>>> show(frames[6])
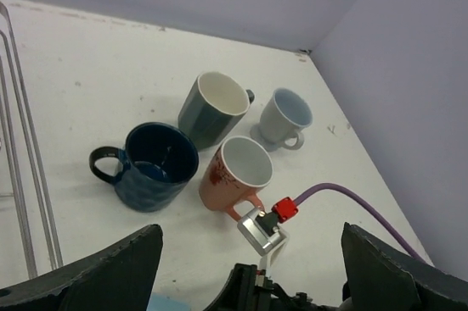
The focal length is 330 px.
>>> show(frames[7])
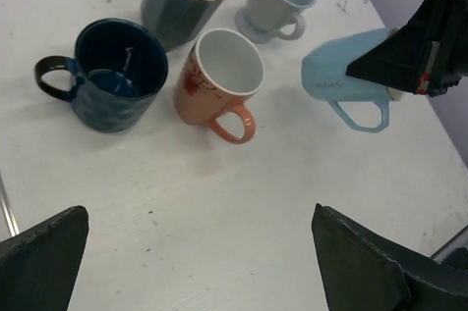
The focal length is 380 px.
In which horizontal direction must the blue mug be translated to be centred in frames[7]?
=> Right
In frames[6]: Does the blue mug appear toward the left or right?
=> Left
